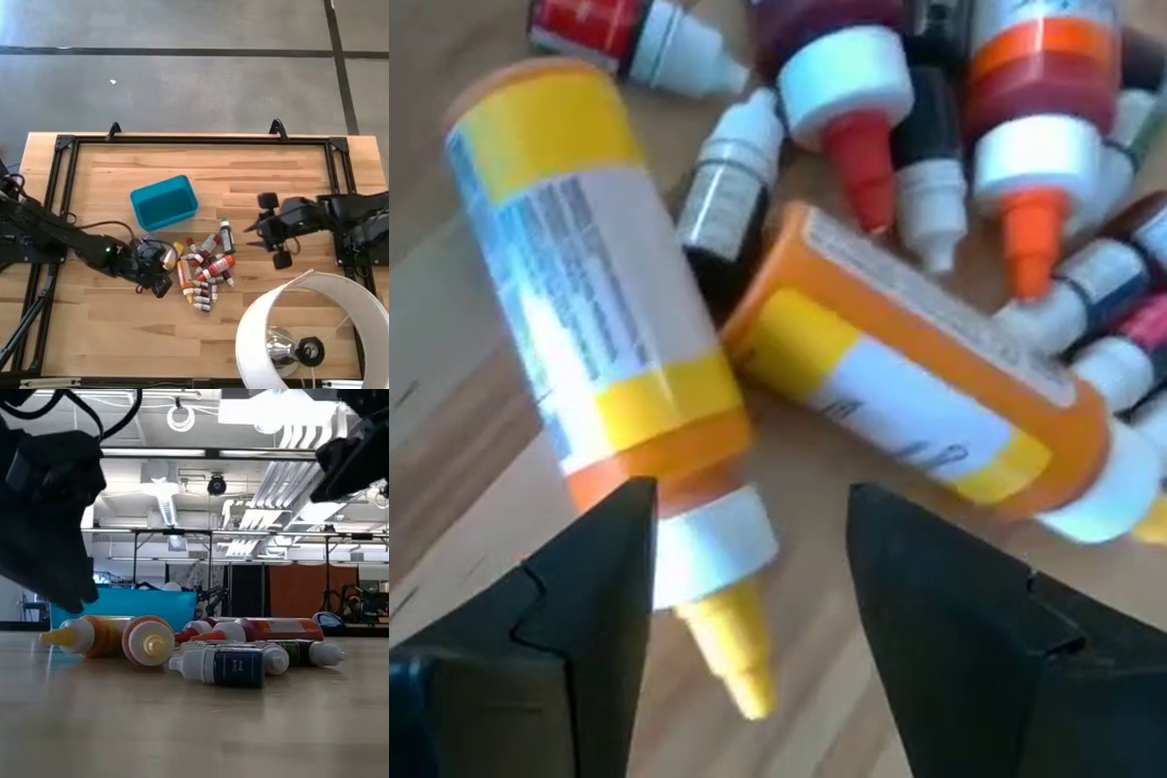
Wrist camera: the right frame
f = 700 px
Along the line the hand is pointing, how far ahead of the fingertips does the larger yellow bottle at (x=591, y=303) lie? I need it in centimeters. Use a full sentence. Moving straight along its axis, the tool tip reaches the level of the larger yellow bottle at (x=591, y=303) after 1.7 centimeters.
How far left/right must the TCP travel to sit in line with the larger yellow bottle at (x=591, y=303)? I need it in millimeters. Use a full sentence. To be in line with the larger yellow bottle at (x=591, y=303), the fingertips should slide 29 millimeters left.
